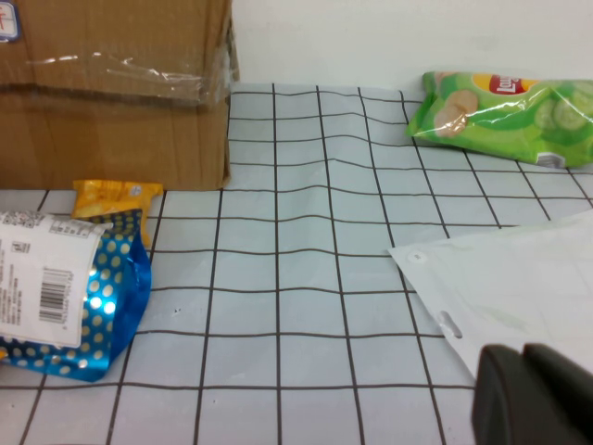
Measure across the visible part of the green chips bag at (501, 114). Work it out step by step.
Physical size ≈ 7.8 cm
Opposite edges: (499, 156), (504, 76)
Apparent size = sqrt((504 - 499)^2 + (156 - 76)^2) = 80 px
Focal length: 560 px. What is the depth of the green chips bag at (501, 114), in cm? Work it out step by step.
Distance from the camera = focal length * physical size / apparent size = 560 * 7.8 / 80 = 54.6 cm
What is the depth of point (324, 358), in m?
0.380
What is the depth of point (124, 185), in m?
0.464
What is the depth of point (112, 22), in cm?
36.7
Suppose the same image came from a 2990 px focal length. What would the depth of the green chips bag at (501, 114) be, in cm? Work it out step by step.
Distance from the camera = focal length * physical size / apparent size = 2990 * 7.8 / 80 = 291.5 cm
